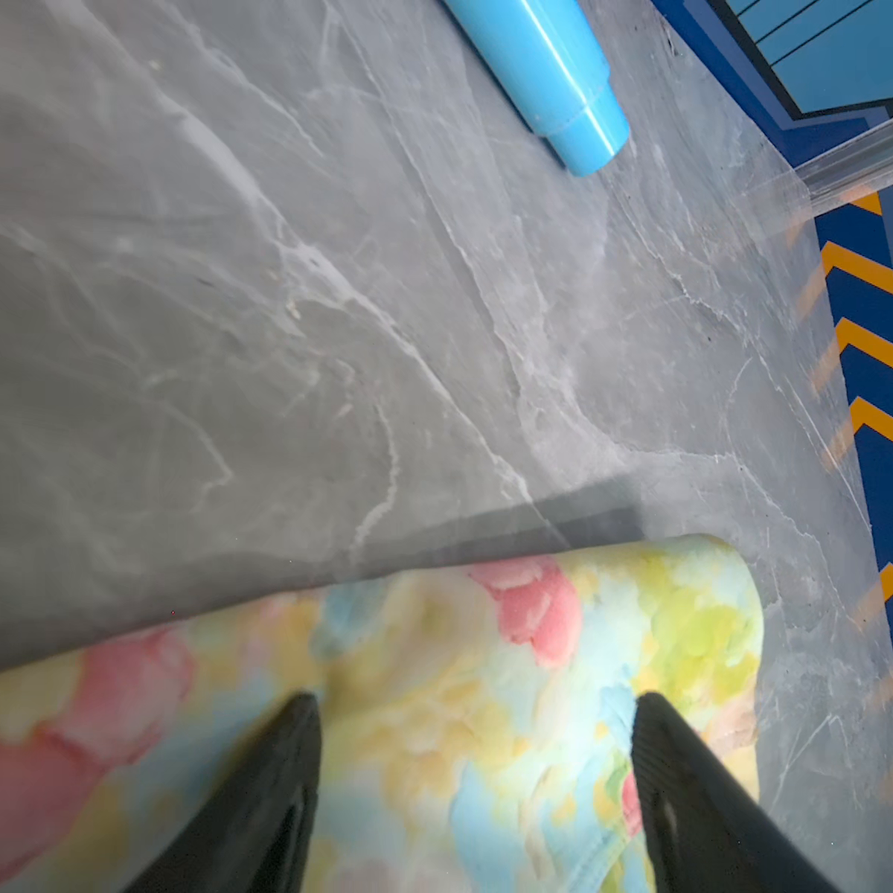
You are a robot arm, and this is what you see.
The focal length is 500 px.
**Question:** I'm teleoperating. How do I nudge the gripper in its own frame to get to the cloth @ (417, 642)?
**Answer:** 0.012m left, 0.005m up and 0.015m forward

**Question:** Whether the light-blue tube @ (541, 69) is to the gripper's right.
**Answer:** yes

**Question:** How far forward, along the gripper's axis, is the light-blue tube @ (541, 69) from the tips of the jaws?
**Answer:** 0.124m

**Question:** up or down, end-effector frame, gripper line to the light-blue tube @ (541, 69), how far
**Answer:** 0.114m up

